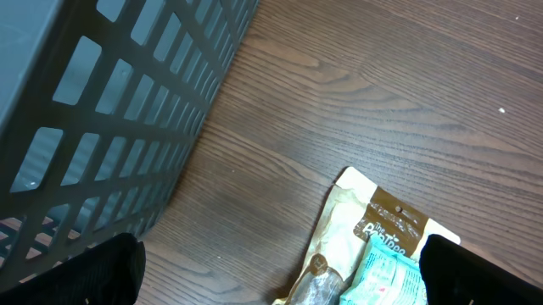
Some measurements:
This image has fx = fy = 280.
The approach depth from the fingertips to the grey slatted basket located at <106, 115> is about 59 mm.
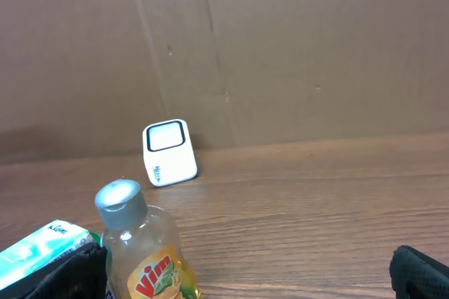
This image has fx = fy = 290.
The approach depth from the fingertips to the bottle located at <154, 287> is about 82 mm.
